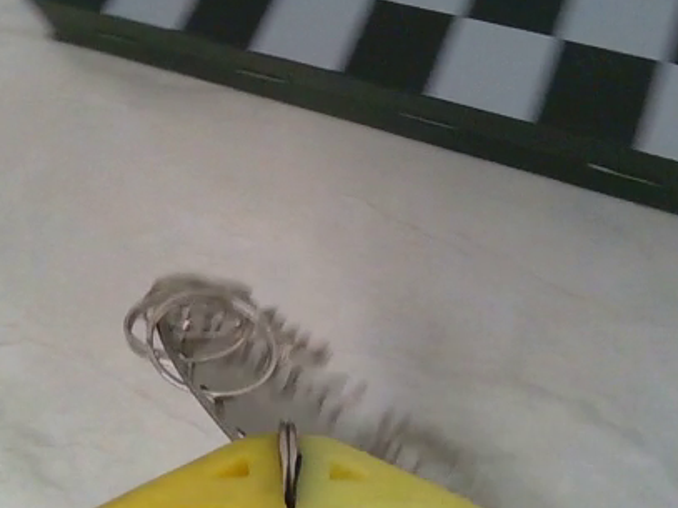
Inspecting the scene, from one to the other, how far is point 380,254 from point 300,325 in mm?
46

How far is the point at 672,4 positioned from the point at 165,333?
0.811 feet

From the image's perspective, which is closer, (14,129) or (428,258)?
(428,258)

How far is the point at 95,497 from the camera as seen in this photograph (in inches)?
10.47

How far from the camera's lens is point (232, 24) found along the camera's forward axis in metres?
0.287

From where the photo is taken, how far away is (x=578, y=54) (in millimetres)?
262

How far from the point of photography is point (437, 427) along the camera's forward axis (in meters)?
0.262

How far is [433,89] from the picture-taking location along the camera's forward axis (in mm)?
264

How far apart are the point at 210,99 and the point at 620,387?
222mm

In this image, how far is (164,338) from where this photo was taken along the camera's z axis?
0.925 feet

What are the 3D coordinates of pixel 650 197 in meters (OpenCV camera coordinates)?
(0.123, -0.023, 0.271)

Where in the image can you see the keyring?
(207, 330)

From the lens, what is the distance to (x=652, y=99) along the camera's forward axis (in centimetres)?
25.2

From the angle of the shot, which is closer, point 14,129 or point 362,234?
point 362,234

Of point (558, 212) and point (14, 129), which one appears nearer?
point (558, 212)

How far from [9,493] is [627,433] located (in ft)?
0.819

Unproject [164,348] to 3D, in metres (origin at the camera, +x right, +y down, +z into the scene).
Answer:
(-0.076, 0.041, 0.281)

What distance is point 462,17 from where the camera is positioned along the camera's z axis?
27.4 centimetres
